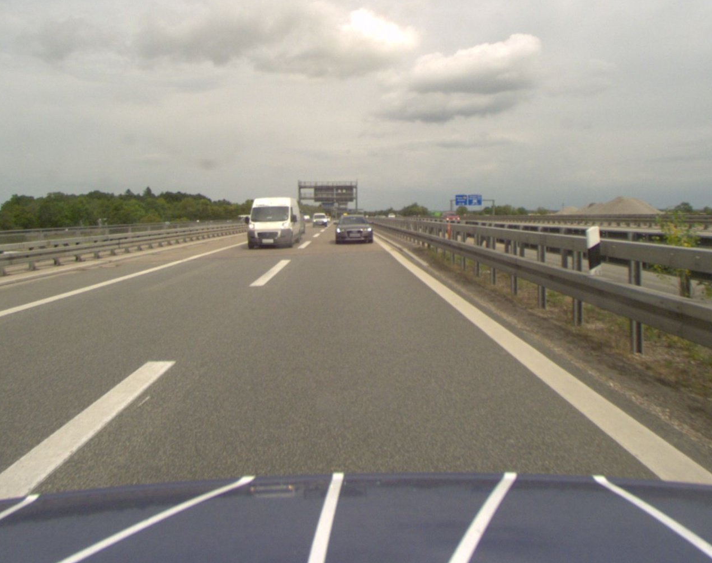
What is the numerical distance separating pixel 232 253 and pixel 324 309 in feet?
44.8

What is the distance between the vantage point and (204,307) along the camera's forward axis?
371 inches

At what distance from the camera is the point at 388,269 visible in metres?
13.4

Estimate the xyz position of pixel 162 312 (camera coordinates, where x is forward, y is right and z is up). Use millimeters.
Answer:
(9041, -3459, -521)

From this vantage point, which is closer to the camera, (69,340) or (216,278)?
(69,340)

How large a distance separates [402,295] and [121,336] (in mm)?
4745

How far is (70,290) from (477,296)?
30.4ft

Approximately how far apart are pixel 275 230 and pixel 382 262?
348 inches

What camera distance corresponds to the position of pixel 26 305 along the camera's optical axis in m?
9.84

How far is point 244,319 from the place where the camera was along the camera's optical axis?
8.26 m

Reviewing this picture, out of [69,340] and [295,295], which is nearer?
[69,340]

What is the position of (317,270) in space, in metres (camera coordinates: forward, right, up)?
(14.89, -1.15, 0.36)

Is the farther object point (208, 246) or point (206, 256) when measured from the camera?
point (208, 246)

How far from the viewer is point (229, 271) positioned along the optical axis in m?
15.2

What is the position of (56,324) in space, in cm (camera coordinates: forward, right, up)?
(803, -477, -66)

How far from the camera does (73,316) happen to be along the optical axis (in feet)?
28.8

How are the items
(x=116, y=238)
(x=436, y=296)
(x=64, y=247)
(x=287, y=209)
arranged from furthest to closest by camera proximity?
(x=287, y=209), (x=116, y=238), (x=64, y=247), (x=436, y=296)

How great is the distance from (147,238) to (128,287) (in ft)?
36.6

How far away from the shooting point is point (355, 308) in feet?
29.3

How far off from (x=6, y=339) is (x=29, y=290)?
570 centimetres

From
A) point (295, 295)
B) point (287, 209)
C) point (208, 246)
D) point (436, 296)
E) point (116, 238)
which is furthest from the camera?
point (208, 246)

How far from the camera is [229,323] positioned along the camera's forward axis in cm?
802

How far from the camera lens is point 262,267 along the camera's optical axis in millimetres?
15929
